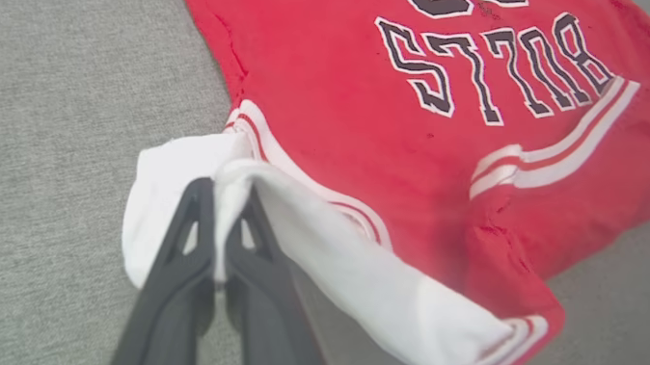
Give me the range from the camera to the spot at pixel [153, 31]. Measure in inches.
Maybe 8.9 in.
Estimate the camera's range to the spot at pixel [438, 91]. Measure in inches.
About 10.3 in from the camera.
I'd like to know which is nearer the camera: the spot at pixel [416, 336] or the spot at pixel [25, 189].
Looks like the spot at pixel [416, 336].
